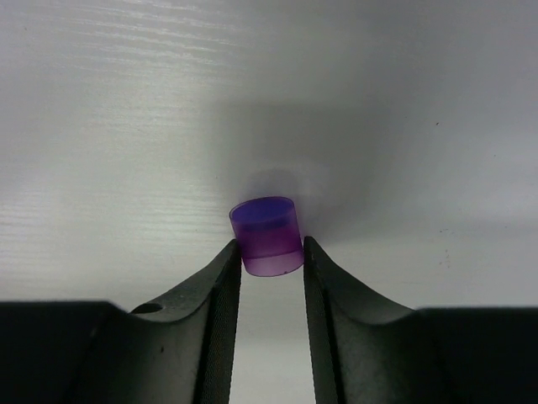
The lateral offset of the small purple cap near <264, 222> from the gripper fingertips is 0.2 centimetres to the left.
